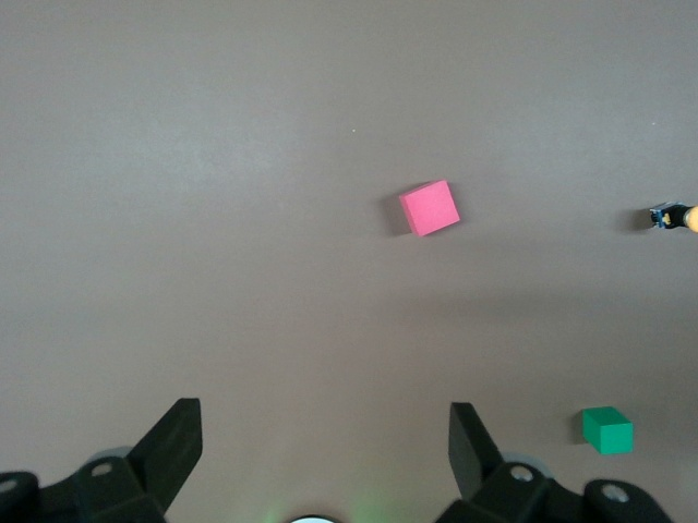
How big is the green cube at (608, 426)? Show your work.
Physical size ≈ 7.1 cm
Opposite edges: (608, 406), (608, 453)
Size in the image = 453 - 406 = 47 px
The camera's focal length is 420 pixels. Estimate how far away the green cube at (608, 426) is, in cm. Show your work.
Depth = focal length * physical size / size in the image = 420 * 7.1 / 47 = 63.4 cm
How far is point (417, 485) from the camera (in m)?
0.708
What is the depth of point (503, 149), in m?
0.610
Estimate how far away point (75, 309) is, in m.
0.647
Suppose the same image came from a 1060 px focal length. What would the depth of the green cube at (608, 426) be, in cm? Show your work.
Depth = focal length * physical size / size in the image = 1060 * 7.1 / 47 = 160.1 cm
